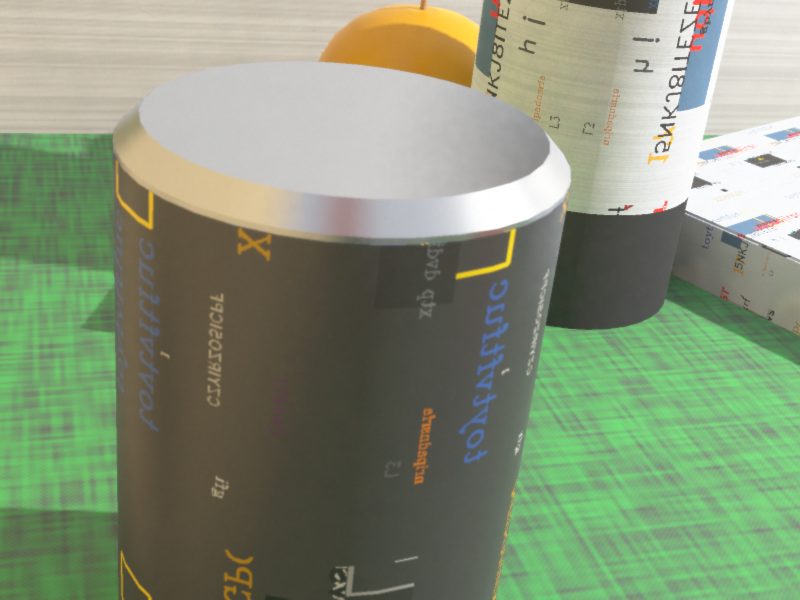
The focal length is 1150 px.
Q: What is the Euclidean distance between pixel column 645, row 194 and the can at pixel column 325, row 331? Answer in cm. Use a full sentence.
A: The actual distance between pixel column 645, row 194 and the can at pixel column 325, row 331 is close to 21.0 centimeters.
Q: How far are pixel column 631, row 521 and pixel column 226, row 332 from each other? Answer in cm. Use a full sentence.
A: Pixel column 631, row 521 and pixel column 226, row 332 are 15.0 centimeters apart.
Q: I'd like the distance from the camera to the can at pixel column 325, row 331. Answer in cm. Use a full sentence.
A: The can at pixel column 325, row 331 is at a depth of 16.2 centimeters.
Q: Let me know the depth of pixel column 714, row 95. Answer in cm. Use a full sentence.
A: The range from the camera to pixel column 714, row 95 is 55.9 centimeters.
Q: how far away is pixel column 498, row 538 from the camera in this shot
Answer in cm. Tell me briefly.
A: Pixel column 498, row 538 is at a depth of 20.4 centimeters.
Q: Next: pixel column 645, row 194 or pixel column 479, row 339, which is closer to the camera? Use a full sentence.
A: Measured from the camera, the closer of pixel column 645, row 194 and pixel column 479, row 339 is pixel column 479, row 339.
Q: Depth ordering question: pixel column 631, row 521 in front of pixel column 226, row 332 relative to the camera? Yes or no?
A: no
